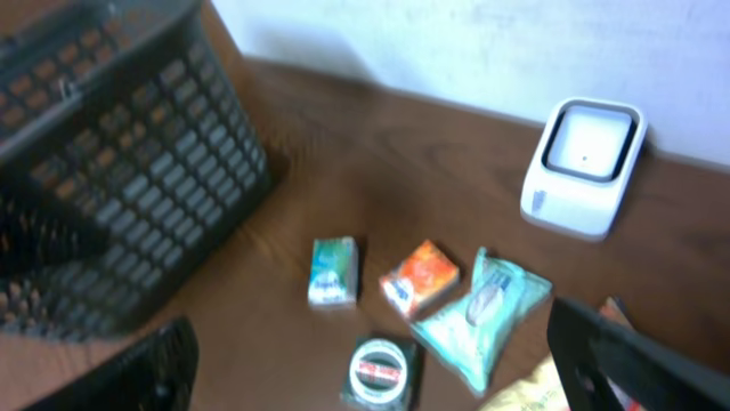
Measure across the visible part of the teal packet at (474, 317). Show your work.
Actual size ≈ 11.7 cm
Edge pixels: (445, 364), (509, 263)
Size in the image = sqrt((509 - 445)^2 + (364 - 263)^2) = 120 px
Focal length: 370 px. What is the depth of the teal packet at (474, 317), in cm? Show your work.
Depth = focal length * actual size / size in the image = 370 * 11.7 / 120 = 36.1 cm
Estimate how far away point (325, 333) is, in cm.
41.2
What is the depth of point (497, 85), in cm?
50.6
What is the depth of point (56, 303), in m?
0.385
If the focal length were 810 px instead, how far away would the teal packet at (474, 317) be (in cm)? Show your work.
Depth = focal length * actual size / size in the image = 810 * 11.7 / 120 = 79.0 cm
